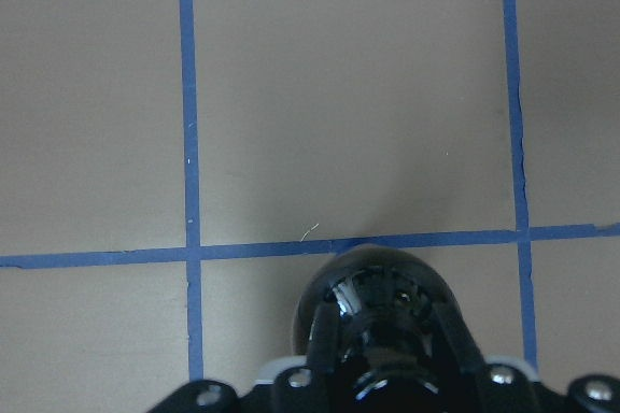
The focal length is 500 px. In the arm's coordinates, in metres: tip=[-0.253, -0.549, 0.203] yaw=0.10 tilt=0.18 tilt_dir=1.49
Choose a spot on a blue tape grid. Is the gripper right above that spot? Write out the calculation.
Blue tape grid: at (192, 252)
Going straight down, the gripper lands at: (386, 335)
Error right in the image: about -0.119 m
Error up in the image: about 0.003 m
Image right, in the arm's axes = (cos(yaw), sin(yaw)) = (cos(0.10), sin(0.10)) = (0.995, 0.100)
Image up, in the arm's axes = (-sin(yaw), cos(yaw)) = (-0.100, 0.995)
Move = error right * image right + error up * image up = -0.119 * (0.995, 0.100) + 0.003 * (-0.100, 0.995) = (-0.119, -0.009) m
Goal = tip + move = (-0.253, -0.549) + (-0.119, -0.009) = (-0.372, -0.558) m
Length of the move = sqrt((-0.119)^2 + (-0.009)^2) = 0.119 m
Lined up (within 0.02 m)? 0.119 >= 0.02, so no
